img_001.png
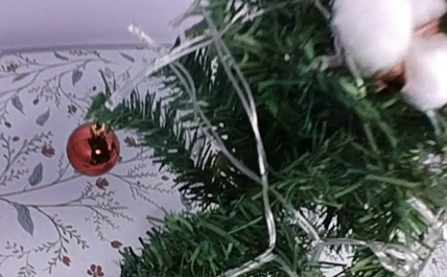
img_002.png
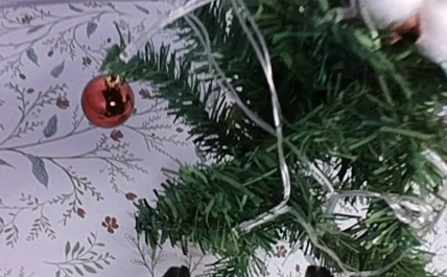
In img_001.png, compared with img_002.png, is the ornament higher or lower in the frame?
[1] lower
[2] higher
[1] lower
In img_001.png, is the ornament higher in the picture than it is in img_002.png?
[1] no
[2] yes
[1] no
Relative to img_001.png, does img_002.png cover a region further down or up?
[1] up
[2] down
[2] down
